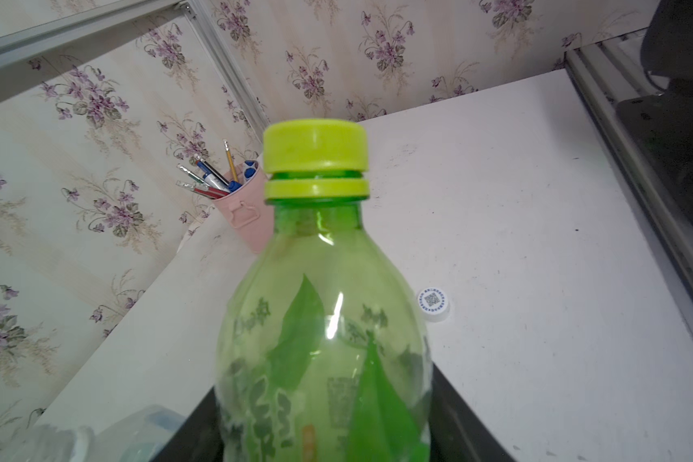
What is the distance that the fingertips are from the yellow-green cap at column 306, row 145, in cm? 7cm
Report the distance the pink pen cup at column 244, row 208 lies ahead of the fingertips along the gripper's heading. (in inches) 12in
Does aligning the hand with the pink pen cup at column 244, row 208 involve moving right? No
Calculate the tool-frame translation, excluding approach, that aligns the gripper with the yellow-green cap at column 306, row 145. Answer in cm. Left by 1cm and up by 7cm
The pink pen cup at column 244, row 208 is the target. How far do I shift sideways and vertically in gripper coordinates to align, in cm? Left by 13cm and down by 9cm
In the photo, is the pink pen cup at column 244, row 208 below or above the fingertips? Above
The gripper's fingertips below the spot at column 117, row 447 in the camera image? No
